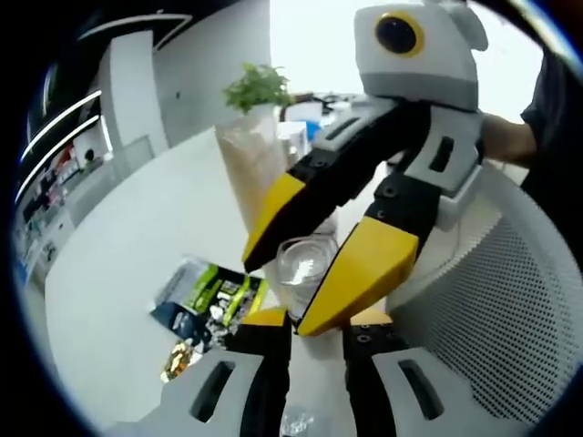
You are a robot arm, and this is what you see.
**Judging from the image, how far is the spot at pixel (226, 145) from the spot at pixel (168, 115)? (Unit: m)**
Around 3.428 meters.

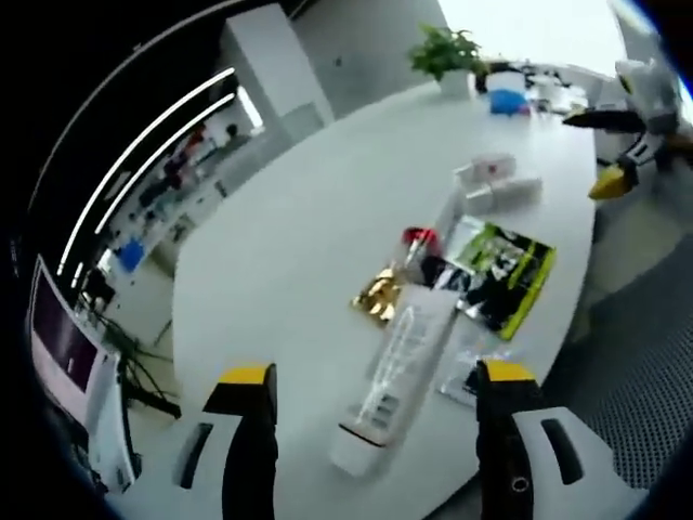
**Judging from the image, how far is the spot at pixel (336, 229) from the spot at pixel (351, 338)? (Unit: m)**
Around 0.195 meters.

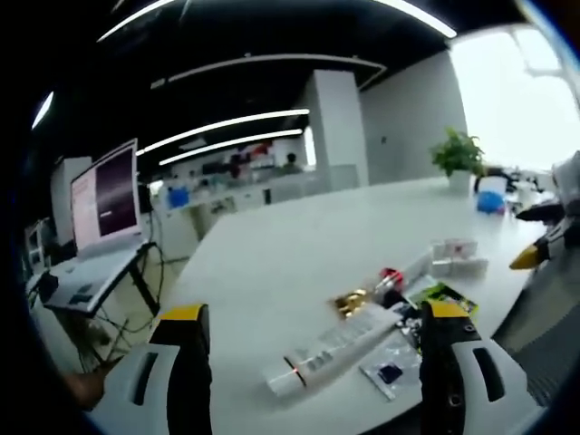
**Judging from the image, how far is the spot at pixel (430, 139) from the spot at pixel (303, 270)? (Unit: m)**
Around 2.705 meters.

